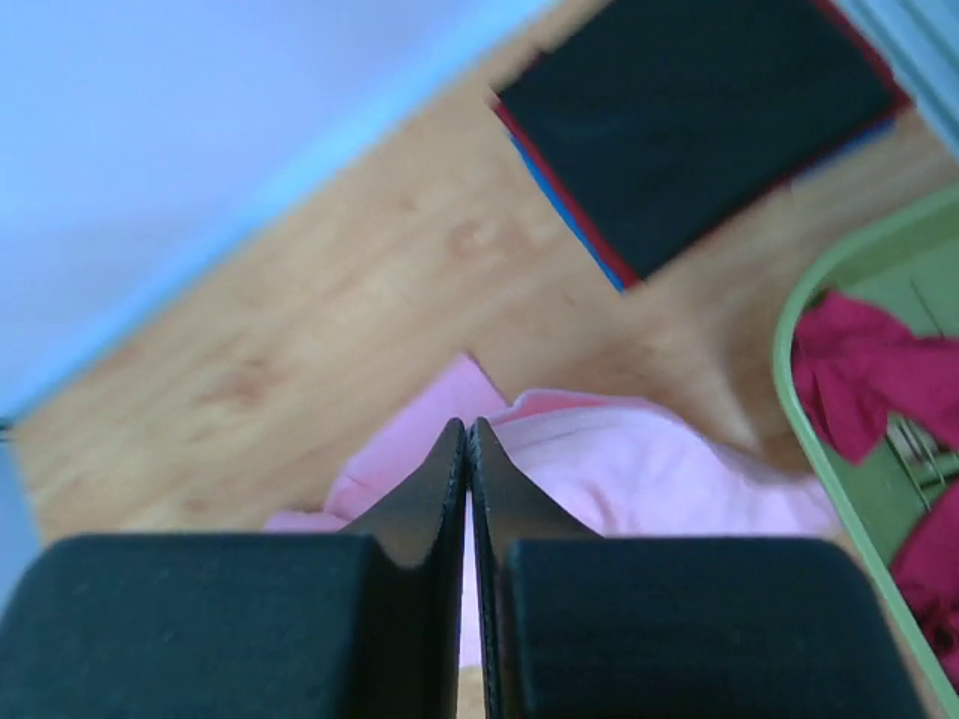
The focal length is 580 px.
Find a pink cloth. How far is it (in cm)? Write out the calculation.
Pixel: (863, 367)
Opposite edges: (875, 307), (875, 444)
Size in the image = 444 − 307 = 137 px
Real size ≈ 9.9 cm
Distance = focal length × real size / size in the image = 580 × 9.9 / 137 = 41.9 cm
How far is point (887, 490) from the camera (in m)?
0.418
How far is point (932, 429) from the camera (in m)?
0.393
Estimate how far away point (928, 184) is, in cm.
43.2
